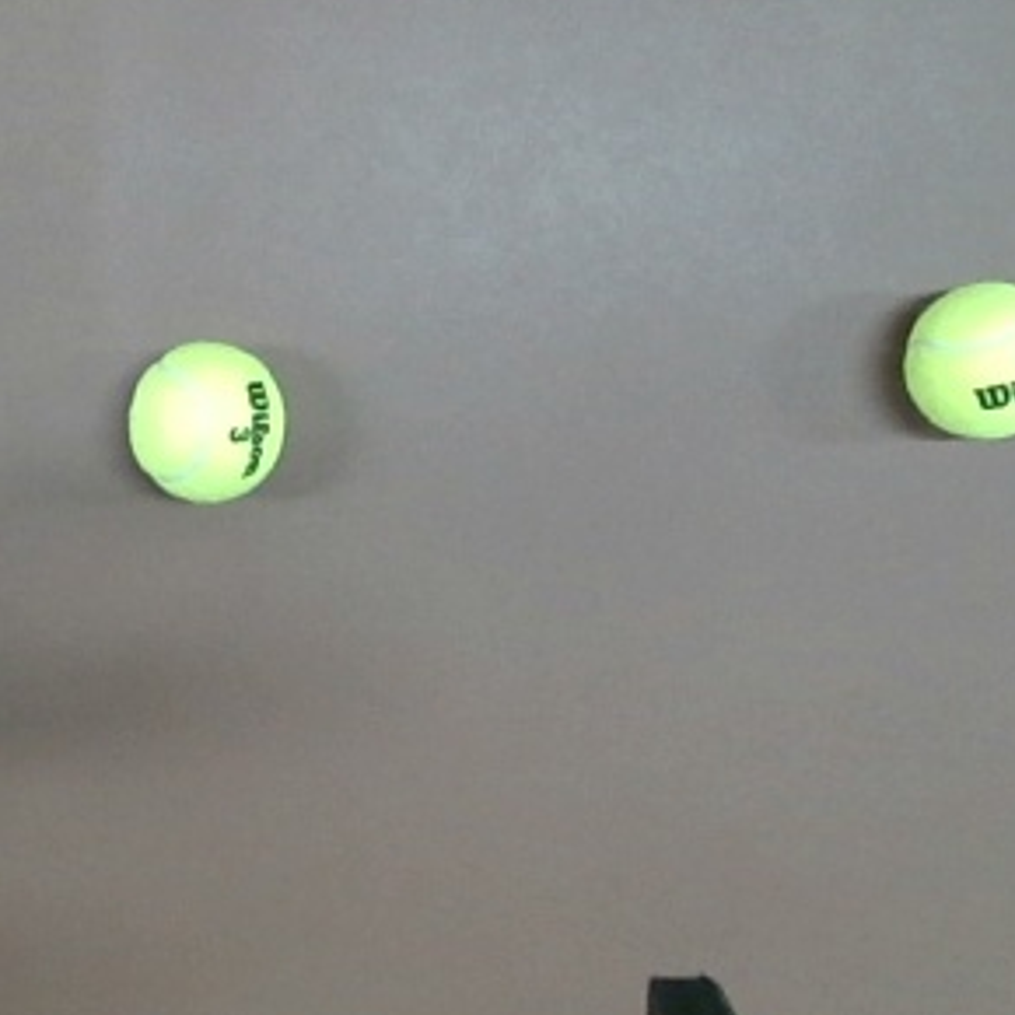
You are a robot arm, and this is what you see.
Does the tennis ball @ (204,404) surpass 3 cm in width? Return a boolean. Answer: True
